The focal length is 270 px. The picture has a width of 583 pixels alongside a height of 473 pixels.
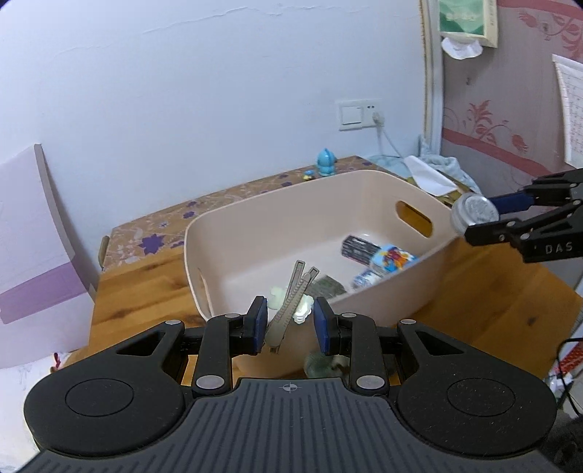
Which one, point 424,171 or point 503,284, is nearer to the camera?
point 503,284

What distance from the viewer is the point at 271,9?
0.489m

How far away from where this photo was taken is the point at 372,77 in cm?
69.1

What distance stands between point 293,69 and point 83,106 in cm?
52.4

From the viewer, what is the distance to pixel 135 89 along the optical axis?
1.549ft

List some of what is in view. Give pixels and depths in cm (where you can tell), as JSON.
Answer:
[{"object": "round metal tin", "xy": [473, 209], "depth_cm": 19.9}, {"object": "board", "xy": [28, 226]}, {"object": "dark tube", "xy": [359, 247], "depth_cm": 39.7}, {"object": "grey utility knife", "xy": [287, 302], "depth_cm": 15.5}, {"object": "wooden table", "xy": [138, 291], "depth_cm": 40.4}, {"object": "grey-green cloth", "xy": [328, 287]}]

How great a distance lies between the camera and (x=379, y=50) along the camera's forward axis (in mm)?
650

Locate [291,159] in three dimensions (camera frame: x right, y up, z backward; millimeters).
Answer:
(5, 217, -730)

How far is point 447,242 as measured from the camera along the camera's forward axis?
0.238 metres

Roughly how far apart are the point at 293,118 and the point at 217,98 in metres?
0.210

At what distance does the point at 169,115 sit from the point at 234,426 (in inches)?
25.57

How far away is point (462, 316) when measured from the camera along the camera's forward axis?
0.295 metres

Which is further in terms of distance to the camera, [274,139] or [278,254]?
[274,139]

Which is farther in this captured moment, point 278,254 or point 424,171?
point 424,171

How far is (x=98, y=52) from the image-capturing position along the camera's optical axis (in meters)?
0.380

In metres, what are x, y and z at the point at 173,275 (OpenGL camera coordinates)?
(-0.196, -0.064, -0.428)

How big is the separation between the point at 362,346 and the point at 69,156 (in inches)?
27.87

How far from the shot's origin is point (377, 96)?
0.732 meters
